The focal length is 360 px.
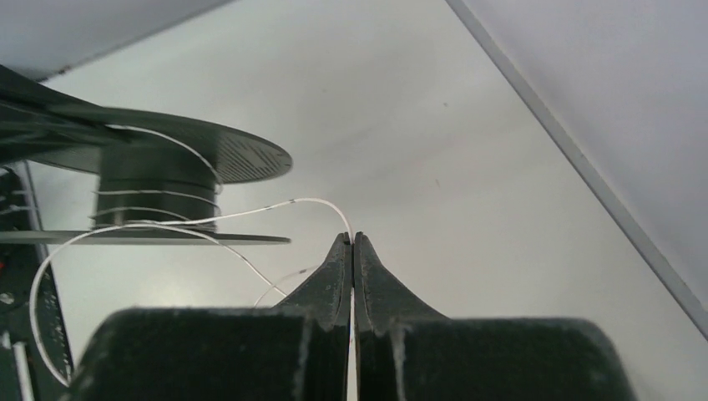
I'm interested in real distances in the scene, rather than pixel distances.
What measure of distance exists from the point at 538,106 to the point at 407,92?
19.5 centimetres

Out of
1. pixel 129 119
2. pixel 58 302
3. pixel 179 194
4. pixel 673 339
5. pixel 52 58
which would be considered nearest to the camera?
pixel 129 119

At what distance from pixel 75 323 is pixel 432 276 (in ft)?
1.53

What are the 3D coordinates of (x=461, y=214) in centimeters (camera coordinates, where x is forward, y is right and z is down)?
(48.3, 14.0, 1.8)

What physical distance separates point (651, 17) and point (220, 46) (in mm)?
568

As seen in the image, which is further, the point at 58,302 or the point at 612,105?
the point at 58,302

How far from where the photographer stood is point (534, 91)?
0.54m

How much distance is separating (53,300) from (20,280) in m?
0.05

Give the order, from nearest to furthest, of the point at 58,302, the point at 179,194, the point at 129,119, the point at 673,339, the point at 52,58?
the point at 129,119
the point at 179,194
the point at 673,339
the point at 58,302
the point at 52,58

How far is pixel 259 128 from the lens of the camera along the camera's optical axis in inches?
21.13

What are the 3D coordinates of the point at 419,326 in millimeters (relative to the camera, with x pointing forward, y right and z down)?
(33, 6, 11)

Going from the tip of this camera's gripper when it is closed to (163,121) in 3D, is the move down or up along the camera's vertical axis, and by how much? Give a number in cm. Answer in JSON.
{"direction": "up", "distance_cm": 6.1}

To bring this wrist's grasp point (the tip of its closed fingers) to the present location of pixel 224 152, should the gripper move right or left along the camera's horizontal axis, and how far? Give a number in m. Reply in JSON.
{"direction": "left", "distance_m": 0.090}

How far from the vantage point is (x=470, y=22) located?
58.0 cm

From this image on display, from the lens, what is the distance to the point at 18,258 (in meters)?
0.48

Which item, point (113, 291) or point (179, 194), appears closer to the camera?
point (179, 194)

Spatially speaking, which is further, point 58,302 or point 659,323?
point 58,302

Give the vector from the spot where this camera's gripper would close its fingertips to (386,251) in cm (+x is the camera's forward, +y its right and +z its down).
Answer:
(32.3, 4.1, 5.0)

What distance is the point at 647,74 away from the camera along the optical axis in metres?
0.38

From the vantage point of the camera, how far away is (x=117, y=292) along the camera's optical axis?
0.47 m

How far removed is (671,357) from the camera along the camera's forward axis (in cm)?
42.0

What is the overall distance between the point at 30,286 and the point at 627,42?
782 mm

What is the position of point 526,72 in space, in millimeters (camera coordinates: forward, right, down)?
(541, 256, -194)

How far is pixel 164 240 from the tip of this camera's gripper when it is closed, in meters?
0.16

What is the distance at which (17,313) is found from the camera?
46.5 centimetres

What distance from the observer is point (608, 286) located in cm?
44.7

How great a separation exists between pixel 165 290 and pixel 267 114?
0.28 metres
